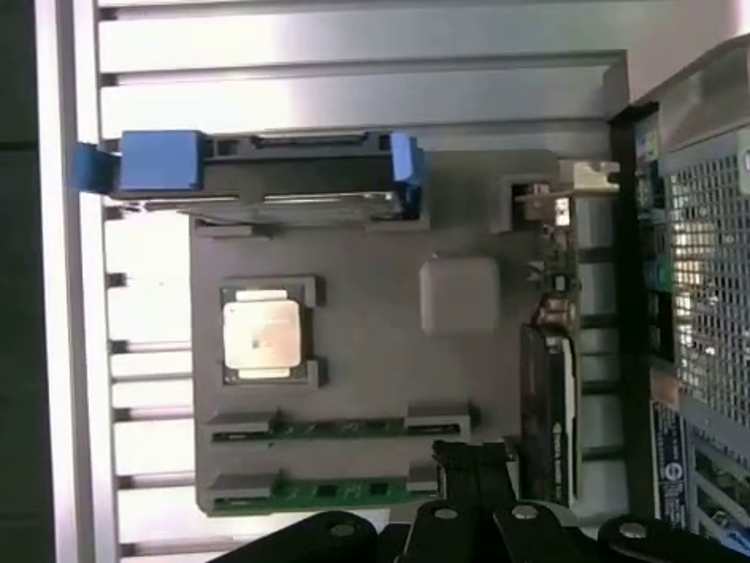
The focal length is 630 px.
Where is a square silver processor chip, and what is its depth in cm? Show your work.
Position in the image: (264, 325)
Opposite edges: (263, 298), (263, 378)
Span in the image = 378 - 298 = 80 px
True span ≈ 4.5 cm
Distance = focal length × true span / span in the image = 630 × 4.5 / 80 = 35.4 cm
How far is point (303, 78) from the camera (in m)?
0.374
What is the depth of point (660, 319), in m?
0.339
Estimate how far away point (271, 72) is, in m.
0.375
